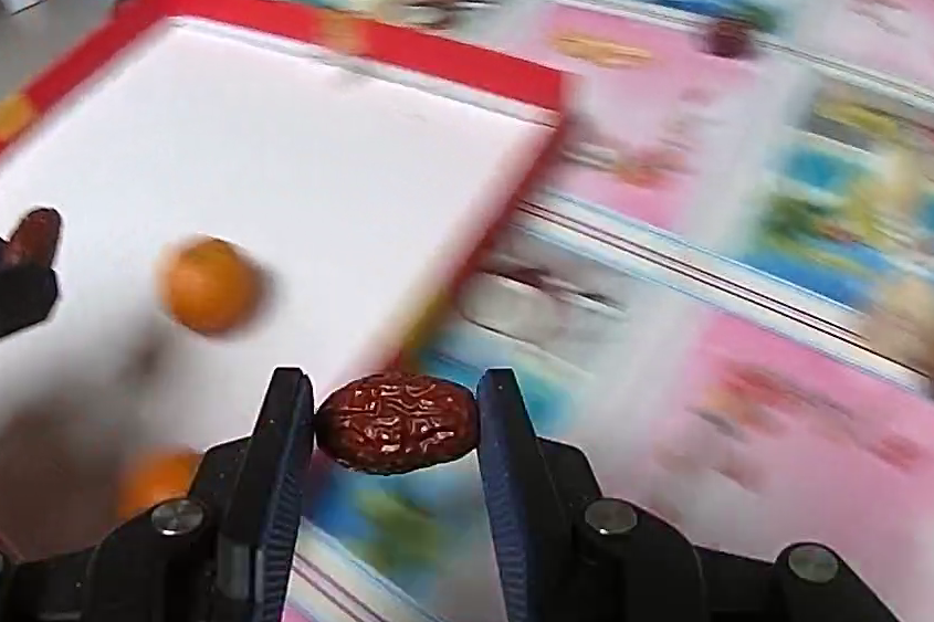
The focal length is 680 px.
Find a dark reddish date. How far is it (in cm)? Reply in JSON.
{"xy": [386, 423], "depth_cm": 11.4}
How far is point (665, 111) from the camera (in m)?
0.269
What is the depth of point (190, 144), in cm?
30.3
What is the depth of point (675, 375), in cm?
18.6
